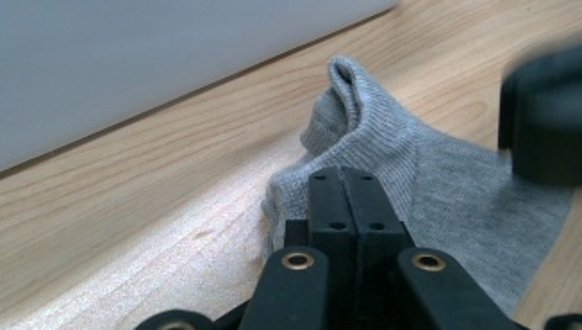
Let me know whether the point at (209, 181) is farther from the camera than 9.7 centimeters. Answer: Yep
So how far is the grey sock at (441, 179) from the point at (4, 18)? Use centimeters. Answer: 14.7 centimeters
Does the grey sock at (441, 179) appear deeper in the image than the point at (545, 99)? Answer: Yep
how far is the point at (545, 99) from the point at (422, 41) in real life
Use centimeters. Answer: 17.6 centimeters
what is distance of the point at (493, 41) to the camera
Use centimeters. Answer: 25.2 centimeters
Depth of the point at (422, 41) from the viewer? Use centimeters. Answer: 23.2 centimeters
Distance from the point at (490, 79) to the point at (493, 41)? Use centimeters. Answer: 4.8 centimeters
